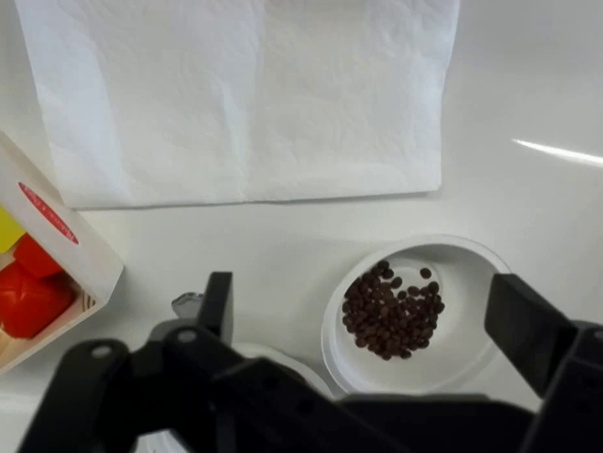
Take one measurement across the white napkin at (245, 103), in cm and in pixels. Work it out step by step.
Physical size ≈ 28.0 cm
Endpoints: (40, 103), (440, 103)
Apparent size = 440 − 40 = 400 px
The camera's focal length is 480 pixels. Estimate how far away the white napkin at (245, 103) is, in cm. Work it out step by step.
Distance from the camera = focal length × physical size ÷ apparent size = 480 × 28.0 ÷ 400 = 33.6 cm
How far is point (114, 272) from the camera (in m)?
0.356
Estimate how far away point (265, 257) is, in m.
0.383
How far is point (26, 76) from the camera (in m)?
0.318
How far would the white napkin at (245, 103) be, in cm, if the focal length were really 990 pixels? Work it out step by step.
Distance from the camera = focal length × physical size ÷ apparent size = 990 × 28.0 ÷ 400 = 69.3 cm
